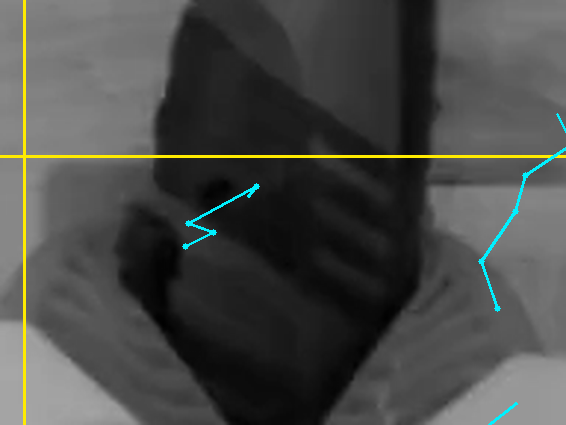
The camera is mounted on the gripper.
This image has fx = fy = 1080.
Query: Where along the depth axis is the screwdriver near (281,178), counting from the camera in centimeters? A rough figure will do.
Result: 17 centimetres
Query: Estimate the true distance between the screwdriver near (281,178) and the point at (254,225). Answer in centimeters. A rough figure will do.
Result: 1 centimetre
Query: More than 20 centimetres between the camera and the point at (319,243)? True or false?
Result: False
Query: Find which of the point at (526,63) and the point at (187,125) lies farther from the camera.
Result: The point at (526,63)
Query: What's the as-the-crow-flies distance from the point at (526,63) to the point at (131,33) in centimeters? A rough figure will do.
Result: 7 centimetres
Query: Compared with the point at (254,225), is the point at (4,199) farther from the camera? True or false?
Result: True
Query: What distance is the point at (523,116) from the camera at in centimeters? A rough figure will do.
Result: 20 centimetres
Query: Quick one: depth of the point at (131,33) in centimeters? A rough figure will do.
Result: 18 centimetres
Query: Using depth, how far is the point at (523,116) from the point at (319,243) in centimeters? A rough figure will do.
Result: 6 centimetres
